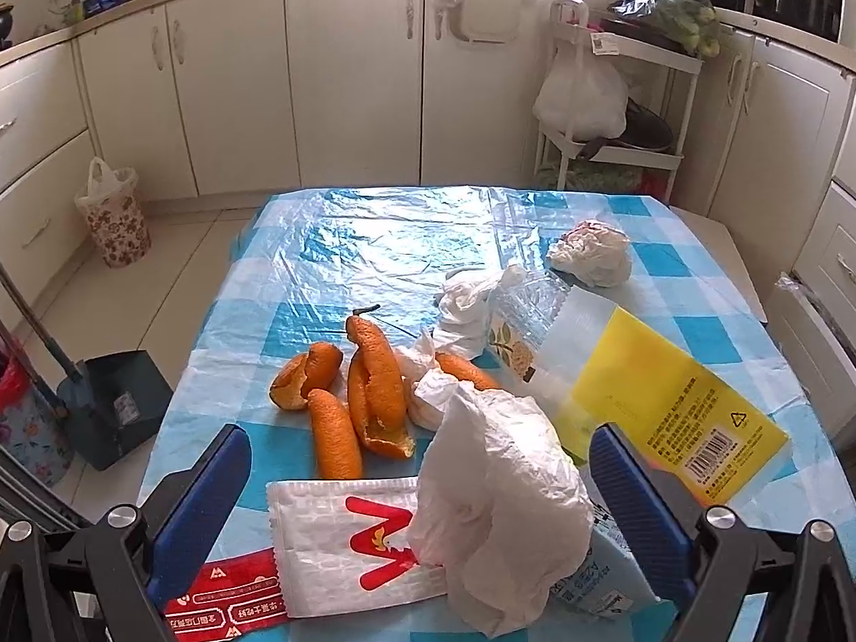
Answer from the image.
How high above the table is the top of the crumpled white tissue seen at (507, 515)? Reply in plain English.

The top of the crumpled white tissue seen at (507, 515) is 3.3 inches above the table.

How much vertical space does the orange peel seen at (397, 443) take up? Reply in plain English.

The orange peel seen at (397, 443) stands 0.8 inches high.

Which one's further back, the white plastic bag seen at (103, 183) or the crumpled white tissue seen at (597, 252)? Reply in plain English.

Out of the white plastic bag seen at (103, 183) and the crumpled white tissue seen at (597, 252), the one further from the camera is the white plastic bag.

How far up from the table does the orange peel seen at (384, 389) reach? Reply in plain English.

The orange peel seen at (384, 389) stands 1.3 inches high.

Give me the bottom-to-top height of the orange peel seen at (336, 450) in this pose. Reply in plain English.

As it sits, the orange peel seen at (336, 450) is 0.8 inches tall.

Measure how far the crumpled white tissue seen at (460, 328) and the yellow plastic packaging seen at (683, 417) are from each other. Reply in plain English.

The distance from the crumpled white tissue seen at (460, 328) to the yellow plastic packaging seen at (683, 417) is 6.7 inches.

